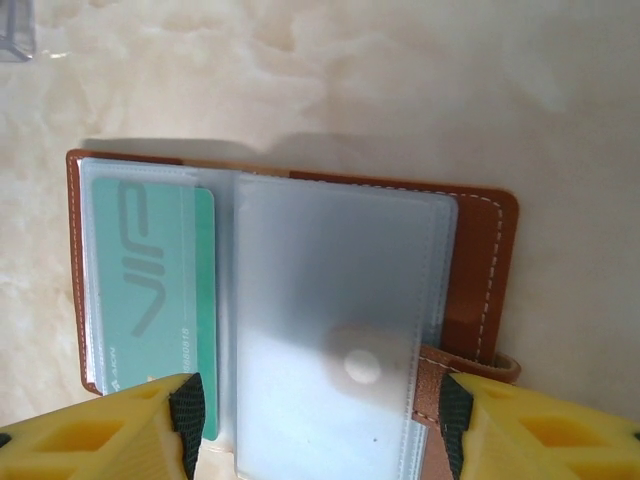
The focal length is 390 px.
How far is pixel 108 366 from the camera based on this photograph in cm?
15.2

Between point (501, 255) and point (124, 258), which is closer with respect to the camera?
point (501, 255)

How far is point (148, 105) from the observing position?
0.136 metres

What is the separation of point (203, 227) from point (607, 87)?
0.106 m

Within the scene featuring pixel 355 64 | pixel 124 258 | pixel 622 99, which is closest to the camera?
pixel 622 99

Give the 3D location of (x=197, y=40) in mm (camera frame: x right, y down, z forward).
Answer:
(-39, -64, 123)

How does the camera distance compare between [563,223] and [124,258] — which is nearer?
[563,223]

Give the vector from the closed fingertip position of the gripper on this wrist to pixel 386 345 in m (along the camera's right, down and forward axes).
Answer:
(0.016, -0.010, 0.004)

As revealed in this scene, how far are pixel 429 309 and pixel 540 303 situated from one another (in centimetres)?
2.7

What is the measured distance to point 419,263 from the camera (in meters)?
0.091

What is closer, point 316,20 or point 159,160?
point 316,20

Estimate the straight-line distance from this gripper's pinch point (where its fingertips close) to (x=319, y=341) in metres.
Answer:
0.016

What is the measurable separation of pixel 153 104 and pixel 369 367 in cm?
11.2

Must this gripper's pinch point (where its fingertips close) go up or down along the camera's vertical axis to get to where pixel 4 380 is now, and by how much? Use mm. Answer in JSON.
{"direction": "down", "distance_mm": 40}

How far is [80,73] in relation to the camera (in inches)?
5.84

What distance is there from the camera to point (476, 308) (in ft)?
0.308

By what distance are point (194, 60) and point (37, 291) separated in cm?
13.9

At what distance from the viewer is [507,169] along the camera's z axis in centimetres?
9.2

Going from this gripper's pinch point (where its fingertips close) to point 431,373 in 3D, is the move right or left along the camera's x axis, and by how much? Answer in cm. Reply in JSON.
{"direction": "right", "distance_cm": 2.6}

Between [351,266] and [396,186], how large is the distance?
0.025m

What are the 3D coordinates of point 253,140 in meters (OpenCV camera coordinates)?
(-0.020, -0.032, 0.120)

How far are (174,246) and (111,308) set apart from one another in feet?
0.143

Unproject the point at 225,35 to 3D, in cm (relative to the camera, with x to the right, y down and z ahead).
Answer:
(-2.9, -6.3, 11.8)

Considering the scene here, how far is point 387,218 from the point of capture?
92mm

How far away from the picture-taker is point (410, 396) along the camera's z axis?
0.098 m

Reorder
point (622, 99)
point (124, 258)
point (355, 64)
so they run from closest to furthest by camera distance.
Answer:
point (622, 99) < point (355, 64) < point (124, 258)

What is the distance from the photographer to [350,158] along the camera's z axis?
10.8 centimetres
